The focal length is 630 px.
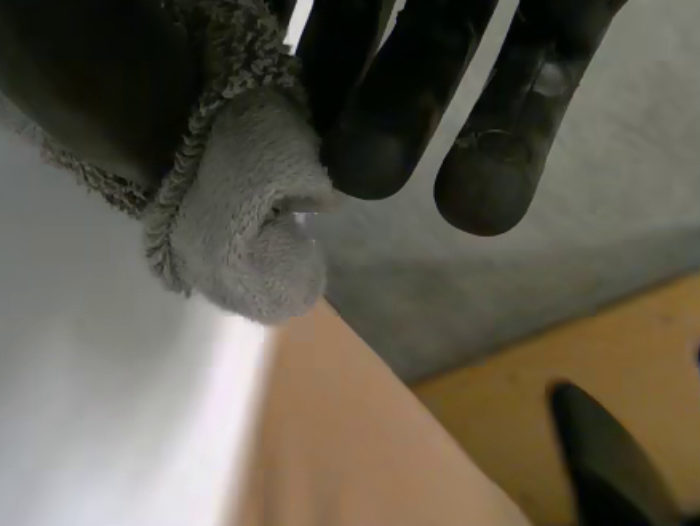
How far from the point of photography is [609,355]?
3.569 feet

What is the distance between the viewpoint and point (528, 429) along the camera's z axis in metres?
1.143

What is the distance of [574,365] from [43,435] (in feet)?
3.450

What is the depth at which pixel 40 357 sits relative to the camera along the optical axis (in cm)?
18.8

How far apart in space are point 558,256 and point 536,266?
45 millimetres

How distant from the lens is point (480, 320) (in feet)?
4.259

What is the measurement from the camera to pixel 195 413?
23.9 cm

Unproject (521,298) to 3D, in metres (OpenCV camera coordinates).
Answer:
(0.319, 0.065, 1.225)

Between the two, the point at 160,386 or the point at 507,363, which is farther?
the point at 507,363

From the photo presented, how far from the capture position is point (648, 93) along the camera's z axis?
2.893ft

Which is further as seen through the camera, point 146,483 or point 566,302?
point 566,302

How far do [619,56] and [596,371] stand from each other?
514mm

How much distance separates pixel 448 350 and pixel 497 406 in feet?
0.773

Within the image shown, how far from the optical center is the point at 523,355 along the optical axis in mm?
1163

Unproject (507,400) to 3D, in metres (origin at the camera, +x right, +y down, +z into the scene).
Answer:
(0.277, 0.244, 1.167)

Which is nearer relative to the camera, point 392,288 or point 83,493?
point 83,493

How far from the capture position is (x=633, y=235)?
1.060 m

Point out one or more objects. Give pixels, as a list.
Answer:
- towel [234, 210]
